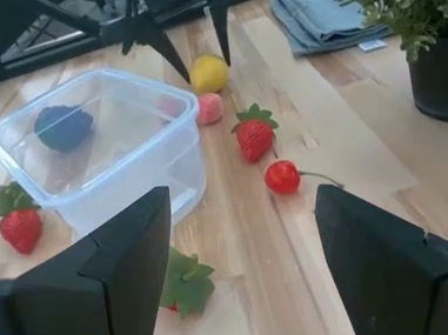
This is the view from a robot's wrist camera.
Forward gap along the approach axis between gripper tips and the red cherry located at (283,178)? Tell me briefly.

Approx. 150 mm.

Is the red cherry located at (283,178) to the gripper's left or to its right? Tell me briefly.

Right!

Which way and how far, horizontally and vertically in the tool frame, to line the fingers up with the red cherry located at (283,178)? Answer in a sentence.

Shift 43 mm to the right and 69 mm down.

